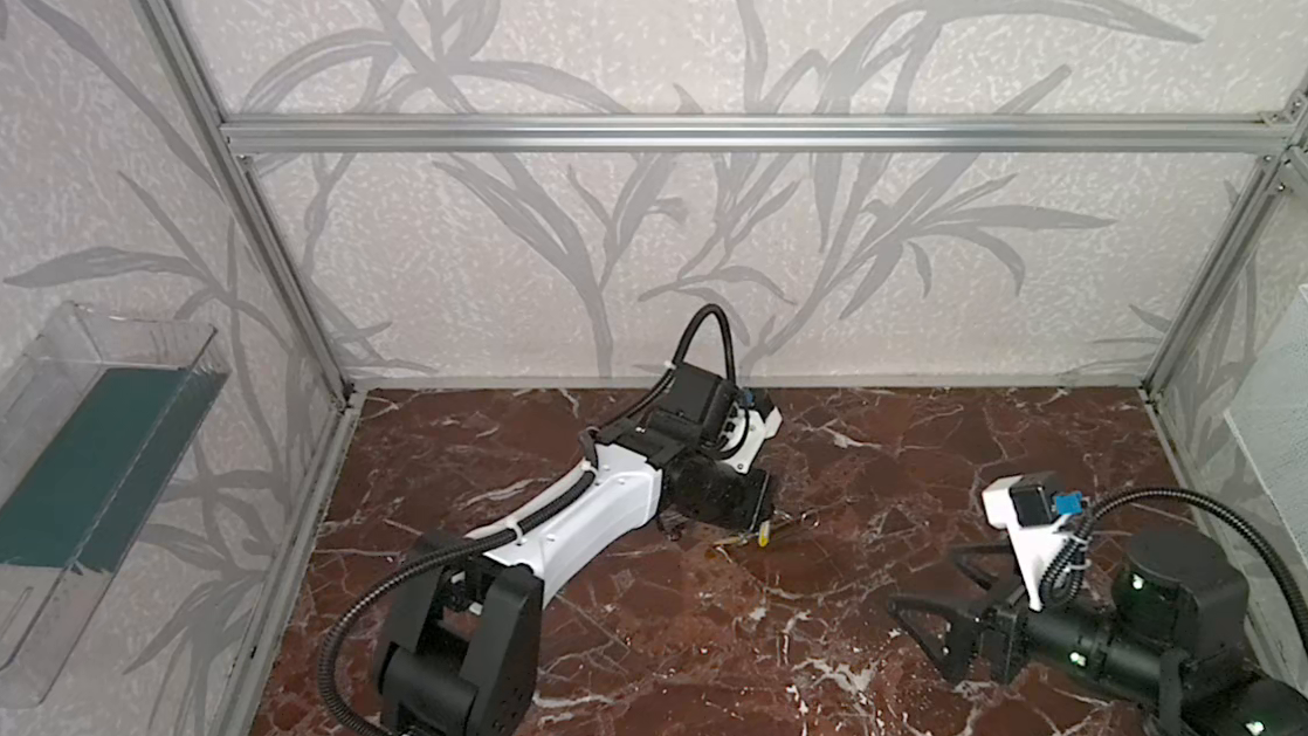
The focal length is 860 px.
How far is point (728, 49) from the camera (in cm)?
92.7
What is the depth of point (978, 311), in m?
1.204
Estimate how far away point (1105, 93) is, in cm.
96.5
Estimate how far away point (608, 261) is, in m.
1.131
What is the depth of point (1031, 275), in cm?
115.8
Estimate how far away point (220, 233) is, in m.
1.014
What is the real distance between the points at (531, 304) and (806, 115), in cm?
44.7
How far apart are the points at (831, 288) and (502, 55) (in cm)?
50.0
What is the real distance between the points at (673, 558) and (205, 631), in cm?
53.3
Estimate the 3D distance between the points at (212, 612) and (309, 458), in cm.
29.4
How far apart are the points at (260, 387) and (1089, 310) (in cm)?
111.5
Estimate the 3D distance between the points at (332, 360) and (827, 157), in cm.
73.8
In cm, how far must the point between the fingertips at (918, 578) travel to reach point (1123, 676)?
17.0
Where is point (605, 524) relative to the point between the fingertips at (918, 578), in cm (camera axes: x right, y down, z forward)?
-25.0, -4.7, -4.4
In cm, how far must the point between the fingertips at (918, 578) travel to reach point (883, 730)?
28.4
